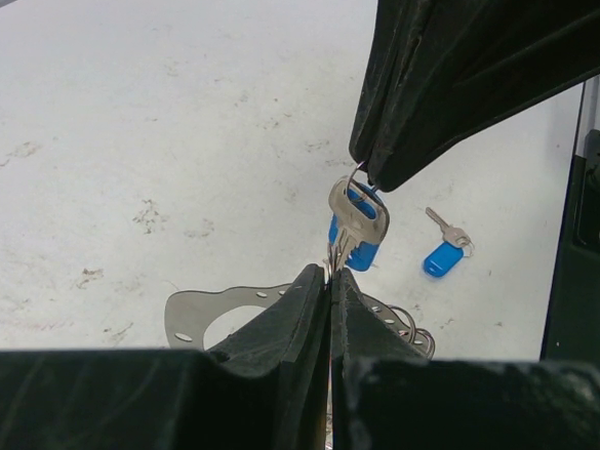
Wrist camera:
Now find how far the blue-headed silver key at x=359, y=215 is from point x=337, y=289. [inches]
1.2
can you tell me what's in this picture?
a black gripper is over a scuffed white surface with silver keys on blue tags and a flat grey metal piece with cutouts.
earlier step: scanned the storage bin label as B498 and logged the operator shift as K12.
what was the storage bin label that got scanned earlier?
B498
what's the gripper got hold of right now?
it's holding a silver key on a ring with a blue tag.
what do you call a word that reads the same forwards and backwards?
it's called a palindrome.
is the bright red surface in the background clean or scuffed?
it's white, not red, and it's scuffed
